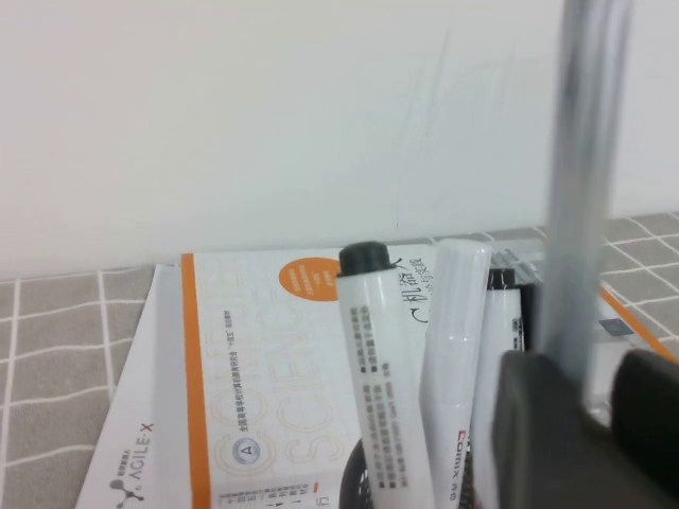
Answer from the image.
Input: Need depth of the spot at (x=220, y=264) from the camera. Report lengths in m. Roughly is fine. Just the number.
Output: 0.43
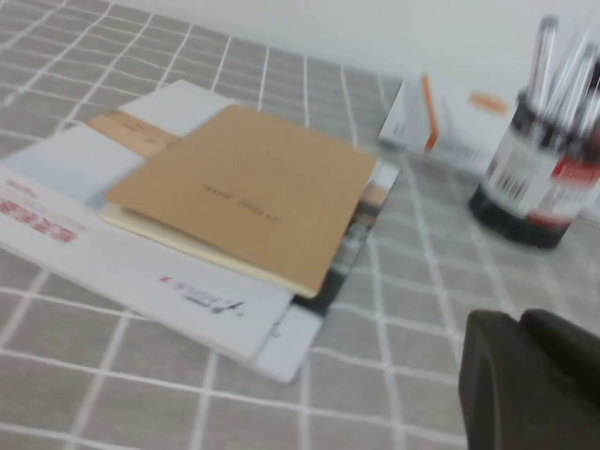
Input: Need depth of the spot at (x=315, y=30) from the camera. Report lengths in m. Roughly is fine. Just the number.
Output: 0.71
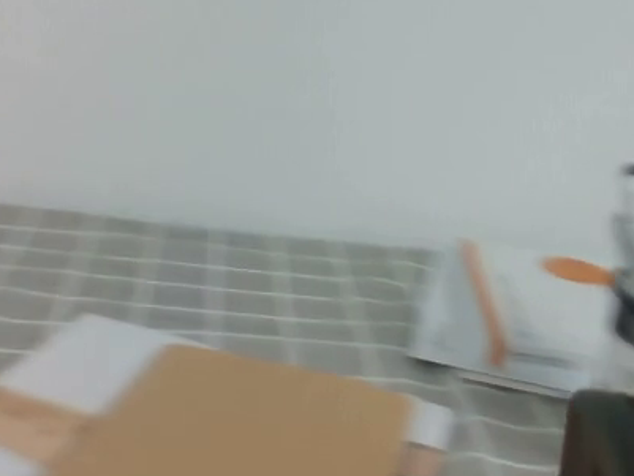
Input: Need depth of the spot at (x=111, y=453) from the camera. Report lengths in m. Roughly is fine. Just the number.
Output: 0.43
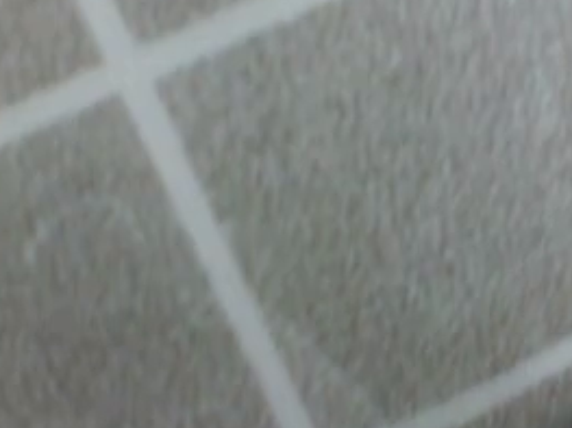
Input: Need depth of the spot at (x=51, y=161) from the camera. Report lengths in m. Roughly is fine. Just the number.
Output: 0.10
